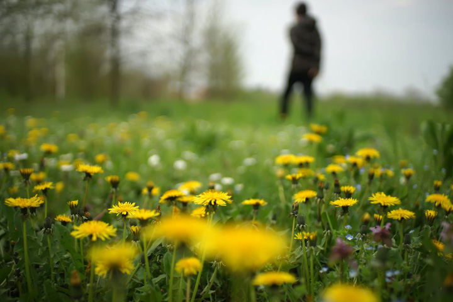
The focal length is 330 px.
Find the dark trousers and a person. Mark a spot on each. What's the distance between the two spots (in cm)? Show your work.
Dark trousers: at (306, 91), depth ≈ 498.8 cm
Person: at (302, 59), depth ≈ 489.4 cm
Difference across the image ≈ 46.3 cm
Depth difference = 498.8 - 489.4 = 9.4 cm
Straight-line distance = sqrt(difference across the image^2 + depth difference^2) = sqrt(46.3^2 + 9.4^2) = 47.2 cm
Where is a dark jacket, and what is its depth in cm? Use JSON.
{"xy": [306, 44], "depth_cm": 489.1}
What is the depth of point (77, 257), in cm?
163.9
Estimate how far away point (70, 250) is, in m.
1.648
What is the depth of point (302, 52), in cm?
486.9
